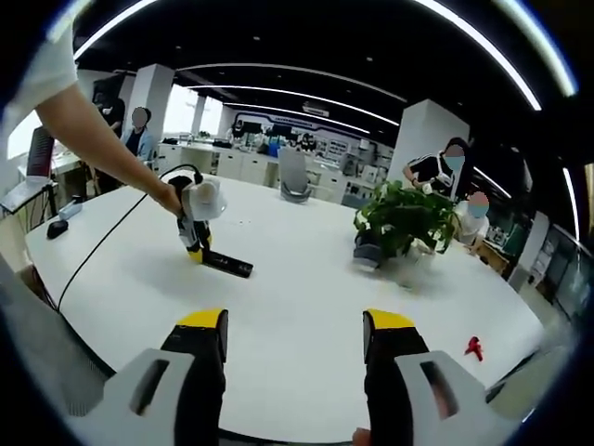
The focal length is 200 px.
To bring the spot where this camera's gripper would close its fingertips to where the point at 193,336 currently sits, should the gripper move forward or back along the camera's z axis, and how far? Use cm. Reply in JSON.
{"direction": "back", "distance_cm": 5.0}

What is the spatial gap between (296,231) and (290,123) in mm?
4569

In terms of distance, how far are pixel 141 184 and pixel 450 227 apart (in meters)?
0.871

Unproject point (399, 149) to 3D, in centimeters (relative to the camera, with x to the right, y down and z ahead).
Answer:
(168.7, -120.6, 271.1)

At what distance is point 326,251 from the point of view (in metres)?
0.620

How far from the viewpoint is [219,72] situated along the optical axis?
10.139 ft

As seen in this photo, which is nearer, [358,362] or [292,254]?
[358,362]

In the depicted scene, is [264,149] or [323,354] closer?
[323,354]

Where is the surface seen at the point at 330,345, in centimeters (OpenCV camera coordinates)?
(6.3, 21.9, 29.9)

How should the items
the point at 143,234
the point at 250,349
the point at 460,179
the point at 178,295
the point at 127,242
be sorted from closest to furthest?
the point at 250,349, the point at 178,295, the point at 127,242, the point at 143,234, the point at 460,179

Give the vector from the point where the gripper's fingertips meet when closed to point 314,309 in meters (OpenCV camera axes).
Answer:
(0.026, 0.124, 0.249)

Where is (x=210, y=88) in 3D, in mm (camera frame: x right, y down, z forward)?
(-2179, -3420, 3770)

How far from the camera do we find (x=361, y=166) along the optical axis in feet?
10.392

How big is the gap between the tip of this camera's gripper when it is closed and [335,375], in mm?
224

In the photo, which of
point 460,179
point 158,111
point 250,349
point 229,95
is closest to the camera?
point 250,349

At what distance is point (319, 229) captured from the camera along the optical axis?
76.8 centimetres

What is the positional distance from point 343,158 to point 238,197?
102.61 inches

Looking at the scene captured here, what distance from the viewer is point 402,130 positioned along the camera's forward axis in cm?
264.2

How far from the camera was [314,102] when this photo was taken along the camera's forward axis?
427.0 cm

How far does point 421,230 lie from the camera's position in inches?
20.70

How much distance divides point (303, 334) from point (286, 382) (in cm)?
10.6

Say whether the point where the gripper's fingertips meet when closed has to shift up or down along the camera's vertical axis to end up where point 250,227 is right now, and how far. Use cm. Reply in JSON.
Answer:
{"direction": "up", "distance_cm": 4.2}

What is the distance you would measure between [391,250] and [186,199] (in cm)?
53.5

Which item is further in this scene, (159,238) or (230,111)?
(230,111)

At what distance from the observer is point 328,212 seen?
1.019 metres

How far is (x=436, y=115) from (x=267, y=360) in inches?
118.73

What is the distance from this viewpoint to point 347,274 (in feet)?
1.719
